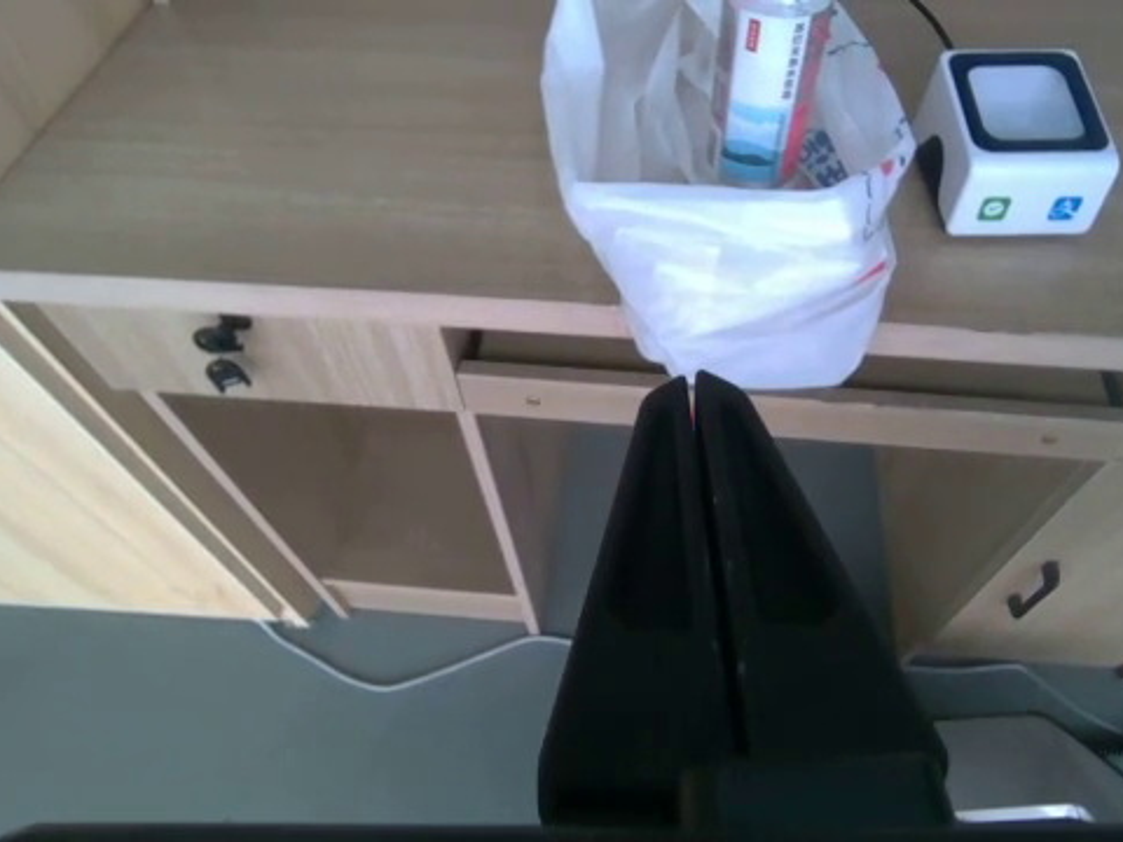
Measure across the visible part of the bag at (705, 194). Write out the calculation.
True size ~ 16.1 cm
Opposite edges: (562, 194), (890, 194)
Size in pixels = 890 - 562 = 328 px
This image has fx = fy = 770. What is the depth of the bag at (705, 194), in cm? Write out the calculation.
Distance = focal length * true size / size in pixels = 770 * 16.1 / 328 = 37.8 cm
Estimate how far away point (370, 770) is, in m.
0.919
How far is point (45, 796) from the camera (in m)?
0.905
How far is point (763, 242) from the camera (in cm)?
36.3
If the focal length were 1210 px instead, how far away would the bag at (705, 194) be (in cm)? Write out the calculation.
Distance = focal length * true size / size in pixels = 1210 * 16.1 / 328 = 59.4 cm
